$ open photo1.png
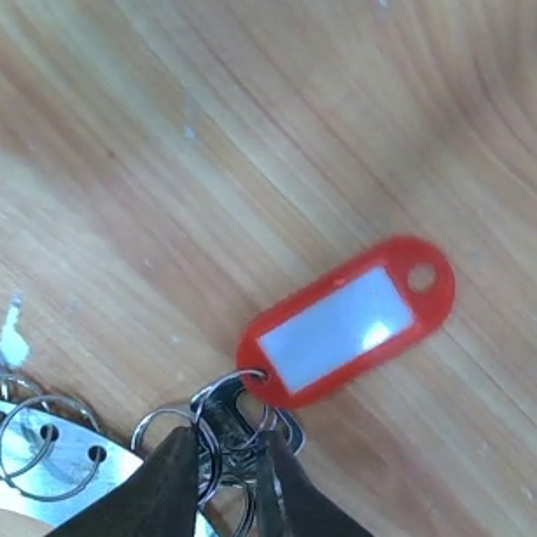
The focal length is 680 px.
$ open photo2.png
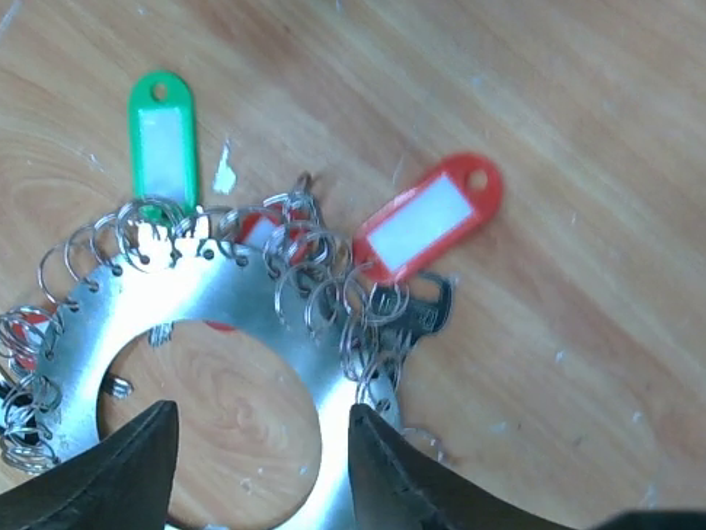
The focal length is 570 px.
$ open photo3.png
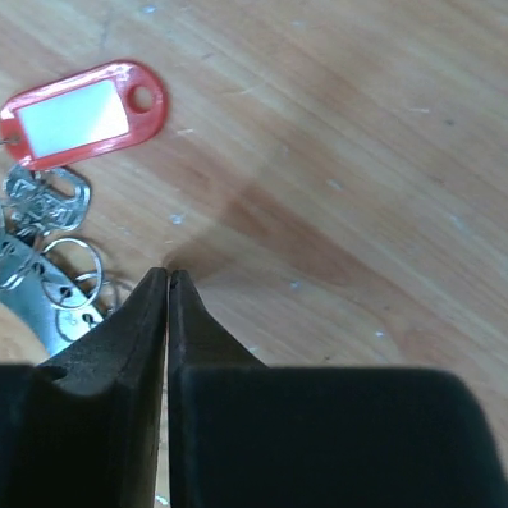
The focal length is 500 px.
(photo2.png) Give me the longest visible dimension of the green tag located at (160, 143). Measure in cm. It comes to about 4.0 cm.
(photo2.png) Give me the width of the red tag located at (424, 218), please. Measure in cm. Just about 2.2 cm.
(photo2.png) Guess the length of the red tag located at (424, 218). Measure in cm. Roughly 4.7 cm.
